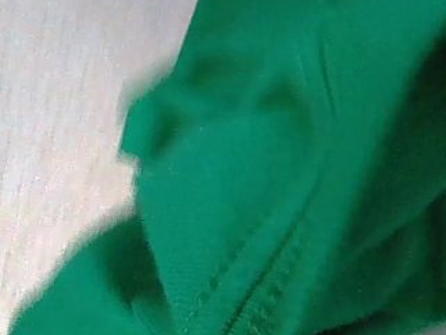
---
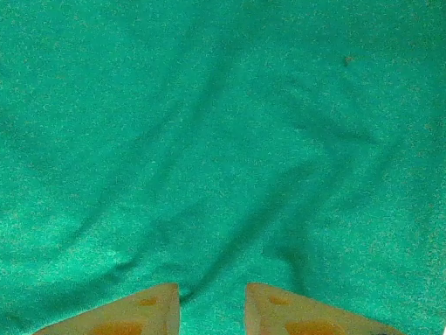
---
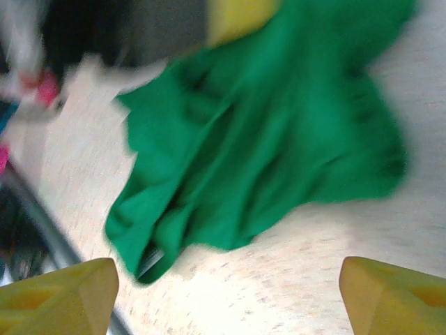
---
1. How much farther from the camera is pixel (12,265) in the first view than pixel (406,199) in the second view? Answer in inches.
2.3 in
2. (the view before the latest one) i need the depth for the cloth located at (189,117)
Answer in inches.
9.1 in
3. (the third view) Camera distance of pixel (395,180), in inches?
8.0 in
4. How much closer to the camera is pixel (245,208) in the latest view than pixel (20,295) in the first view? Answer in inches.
1.9 in
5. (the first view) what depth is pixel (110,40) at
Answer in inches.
13.0 in
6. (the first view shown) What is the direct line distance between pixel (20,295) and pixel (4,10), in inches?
7.5 in
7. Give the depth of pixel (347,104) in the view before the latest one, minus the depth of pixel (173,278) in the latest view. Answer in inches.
-2.6 in
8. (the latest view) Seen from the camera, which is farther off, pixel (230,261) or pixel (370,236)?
pixel (230,261)
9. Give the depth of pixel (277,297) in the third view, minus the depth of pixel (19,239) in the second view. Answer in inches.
-2.1 in
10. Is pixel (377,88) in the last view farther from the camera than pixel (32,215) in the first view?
no
